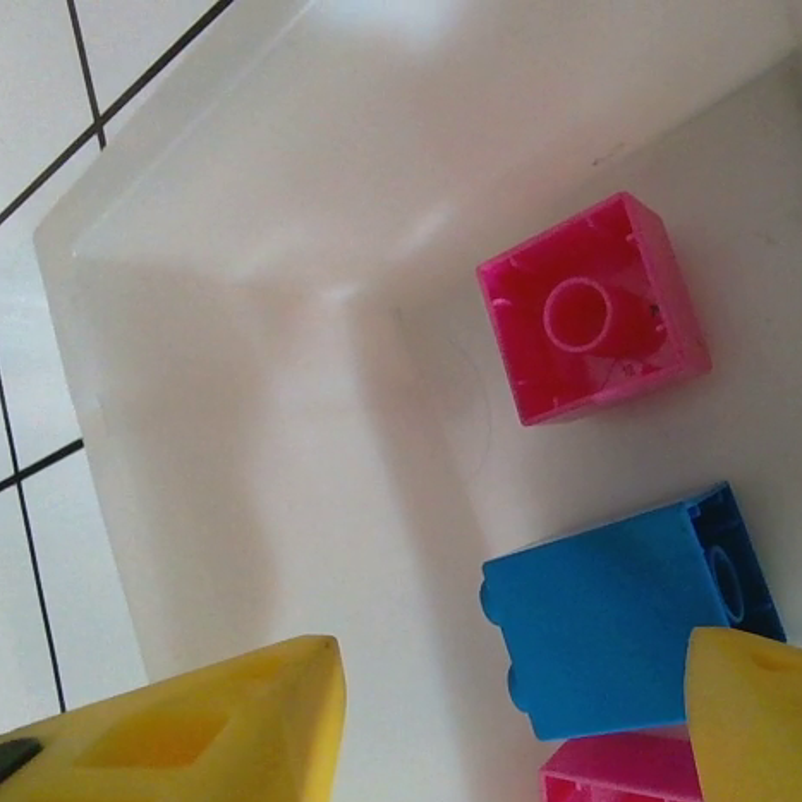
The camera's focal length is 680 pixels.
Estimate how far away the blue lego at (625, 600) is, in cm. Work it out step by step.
True size ≈ 3.4 cm
Endpoints: (601, 526), (667, 725)
Apparent size = √((667 - 601)² + (725 - 526)²) = 210 px
Distance from the camera = focal length · true size / apparent size = 680 · 3.4 / 210 = 11.0 cm
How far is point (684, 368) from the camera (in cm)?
11.8
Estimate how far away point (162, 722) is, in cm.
7.0
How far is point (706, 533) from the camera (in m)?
0.119
